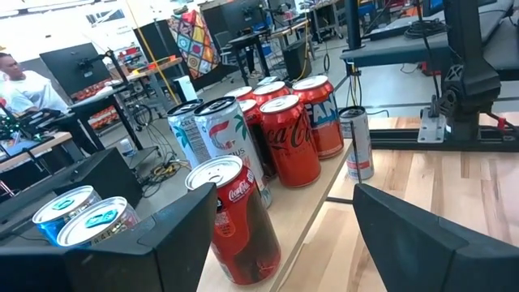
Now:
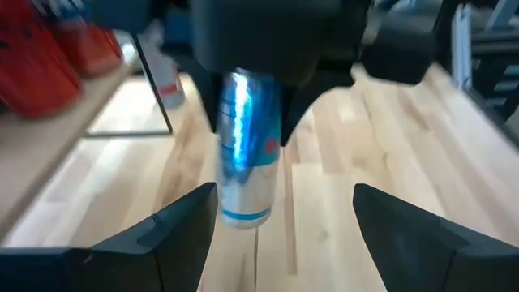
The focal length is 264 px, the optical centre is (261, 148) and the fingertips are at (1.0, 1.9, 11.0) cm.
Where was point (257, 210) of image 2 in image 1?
out of view
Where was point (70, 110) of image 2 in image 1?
[314, 183]
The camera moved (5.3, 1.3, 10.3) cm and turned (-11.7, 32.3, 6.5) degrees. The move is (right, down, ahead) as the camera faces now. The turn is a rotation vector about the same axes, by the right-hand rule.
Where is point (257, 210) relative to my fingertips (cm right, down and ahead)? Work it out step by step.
Match in image 1: out of view, so can't triangulate
Estimated depth ≈ 22.0 cm
Right of the camera = (x - centre x) · depth / focal length = (257 - 261) · 22.0 / 264 = -0.3 cm
Down from the camera = (y - centre y) · depth / focal length = (210 - 148) · 22.0 / 264 = 5.2 cm
From the fingertips = (right, down, depth) - fingertips = (-0.3, 5.2, 22.0) - (1.0, 1.9, 11.0) = (-1.3, 3.3, 11.0) cm
Between the fingers? no
